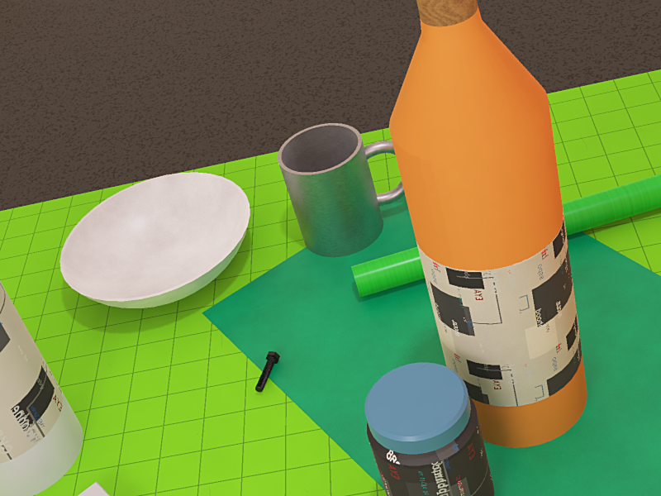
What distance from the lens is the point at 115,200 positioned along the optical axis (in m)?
0.990

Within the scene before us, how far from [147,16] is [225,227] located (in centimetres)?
203.2

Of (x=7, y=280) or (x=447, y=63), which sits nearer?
(x=447, y=63)

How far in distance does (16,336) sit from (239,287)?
22.1 centimetres

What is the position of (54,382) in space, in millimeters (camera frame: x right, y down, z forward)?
(-197, 96, 797)

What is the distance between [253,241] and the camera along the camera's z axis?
3.150 ft

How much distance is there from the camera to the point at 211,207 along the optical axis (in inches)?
38.62

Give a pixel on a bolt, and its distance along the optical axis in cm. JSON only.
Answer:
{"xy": [267, 369], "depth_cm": 82.2}

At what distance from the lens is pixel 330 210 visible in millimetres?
884

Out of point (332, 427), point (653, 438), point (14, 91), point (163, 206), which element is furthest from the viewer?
point (14, 91)

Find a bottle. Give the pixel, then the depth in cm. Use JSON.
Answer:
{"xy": [490, 226], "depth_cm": 60.6}

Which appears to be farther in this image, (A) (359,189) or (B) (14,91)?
(B) (14,91)

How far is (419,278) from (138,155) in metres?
1.590

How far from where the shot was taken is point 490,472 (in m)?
0.686

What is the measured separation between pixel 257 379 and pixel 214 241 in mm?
177

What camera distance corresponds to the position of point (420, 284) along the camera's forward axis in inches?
34.07

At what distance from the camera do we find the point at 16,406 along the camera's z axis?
75.1 centimetres

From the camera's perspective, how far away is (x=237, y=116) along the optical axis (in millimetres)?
2387

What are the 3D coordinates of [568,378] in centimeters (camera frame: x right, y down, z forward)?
(15.0, 8.2, 70.0)
